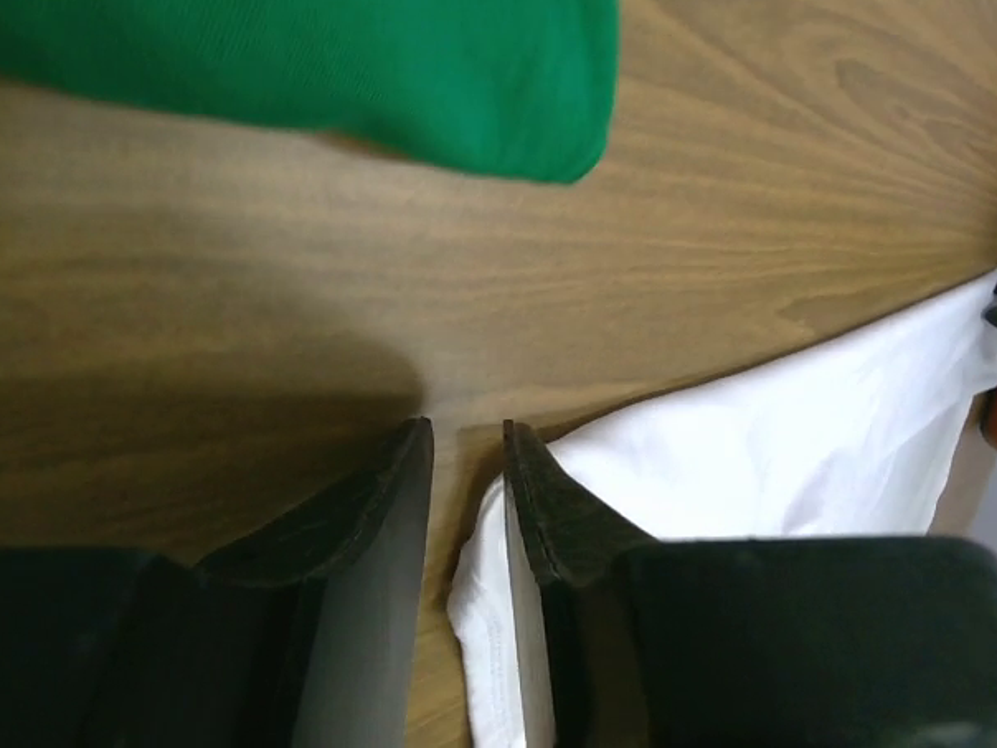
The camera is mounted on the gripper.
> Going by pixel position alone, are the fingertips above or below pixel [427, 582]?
Above.
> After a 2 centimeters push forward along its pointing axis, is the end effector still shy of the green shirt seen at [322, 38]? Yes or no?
No
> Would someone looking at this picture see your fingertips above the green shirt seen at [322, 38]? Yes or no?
No.
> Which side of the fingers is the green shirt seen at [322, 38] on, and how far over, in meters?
0.018 meters to the left.
